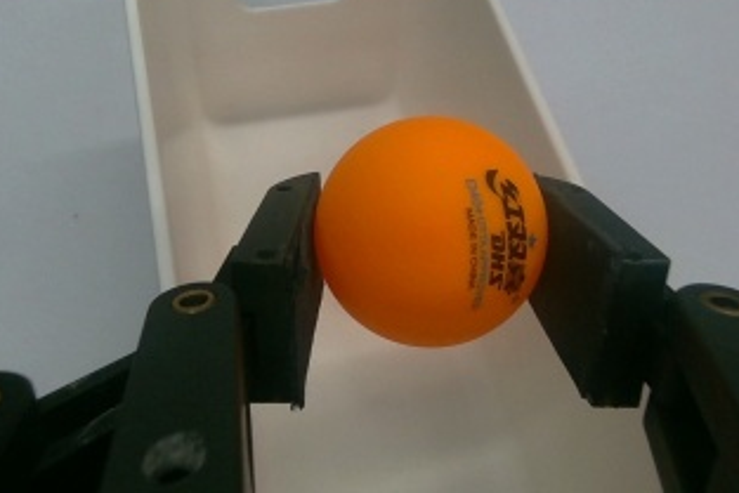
How wide is the orange ball from the gripper's point of view, in cm? No need to be exact.

4

What depth does the camera see the orange ball at, in cm? No need to be exact.

8

